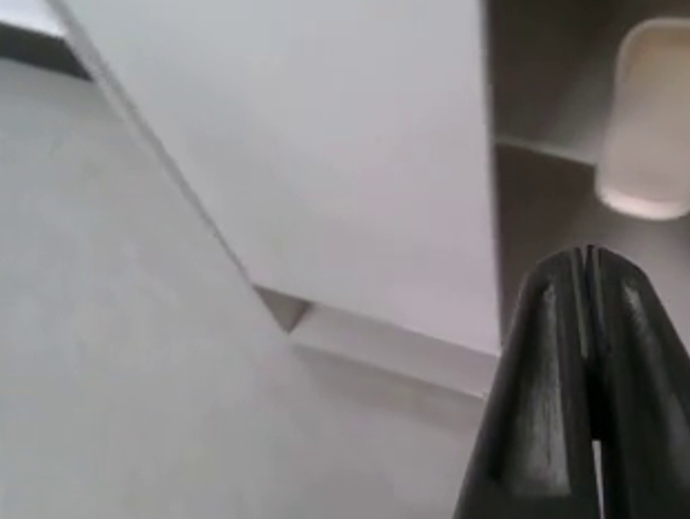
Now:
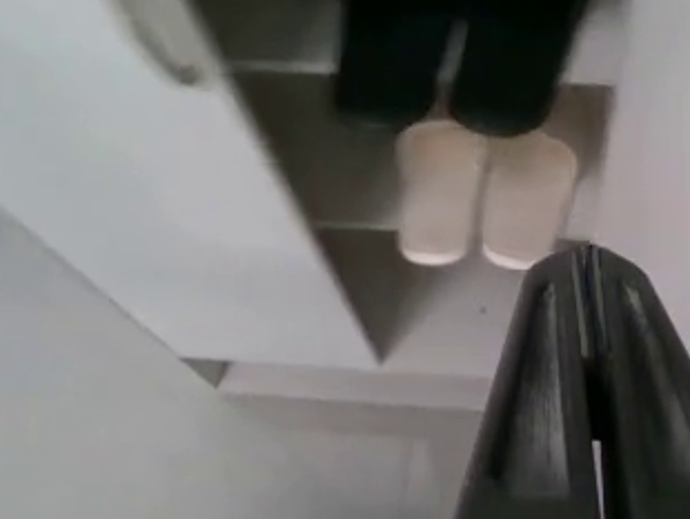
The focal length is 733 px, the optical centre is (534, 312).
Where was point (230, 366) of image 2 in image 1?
[311, 309]
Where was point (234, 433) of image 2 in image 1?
[298, 394]
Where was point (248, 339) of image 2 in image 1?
[349, 275]
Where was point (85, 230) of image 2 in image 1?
[182, 56]
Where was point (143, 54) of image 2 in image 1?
out of view
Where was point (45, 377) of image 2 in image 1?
[97, 279]
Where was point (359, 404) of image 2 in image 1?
[454, 392]
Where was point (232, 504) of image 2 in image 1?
[276, 480]
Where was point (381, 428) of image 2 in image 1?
[476, 429]
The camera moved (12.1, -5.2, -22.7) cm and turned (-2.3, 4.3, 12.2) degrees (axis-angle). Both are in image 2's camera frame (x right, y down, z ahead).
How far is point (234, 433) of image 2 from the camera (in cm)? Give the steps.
Same point in image 1: (298, 394)
Lens distortion: small
Without the rotation = (298, 394) rotated by (2.3, -4.3, -12.2) degrees = (258, 421)
Parallax in x = 258 − 234 = 24 px
Pixels from centre = 258 − 534 = -276 px
Depth = (focal length × move right − pixels from centre × move ahead) ÷ parallax = (733 × 12.1 − (-276) × (-22.7)) ÷ 24 = (8869.3 − 6265.2) ÷ 24 = 2604.1 ÷ 24 = 108.5 cm
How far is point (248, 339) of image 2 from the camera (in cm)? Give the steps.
Same point in image 1: (349, 275)
Lens distortion: small
Without the rotation = (349, 275) rotated by (2.3, -4.3, -12.2) degrees = (282, 291)
Parallax in y = 291 − 339 = -48 px
Pixels from centre = 291 − 312 = -21 px
Depth = (focal length × move down − pixels from centre × move ahead) ÷ parallax = (733 × (-5.2) − (-21) × (-22.7)) ÷ (-48) = (-3811.6 − 476.7) ÷ (-48) = -4288.3 ÷ (-48) = 89.3 cm
